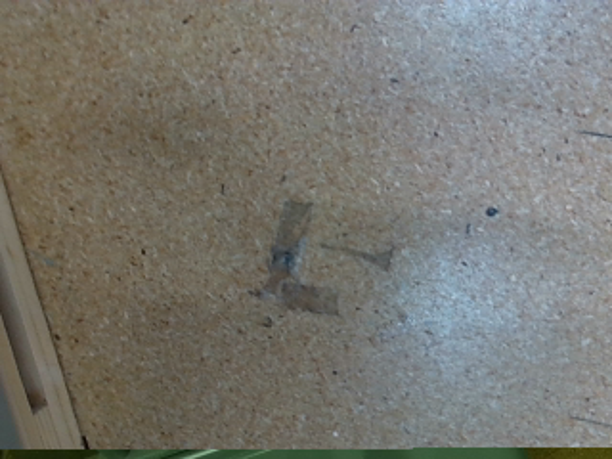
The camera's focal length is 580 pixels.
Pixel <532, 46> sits 20.4 cm from the camera.
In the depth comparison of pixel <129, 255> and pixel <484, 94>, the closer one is pixel <484, 94>.
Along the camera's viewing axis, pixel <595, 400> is 22.4 cm out.
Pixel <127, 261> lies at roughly 24.3 cm from the camera.
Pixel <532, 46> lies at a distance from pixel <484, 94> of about 2.2 cm.
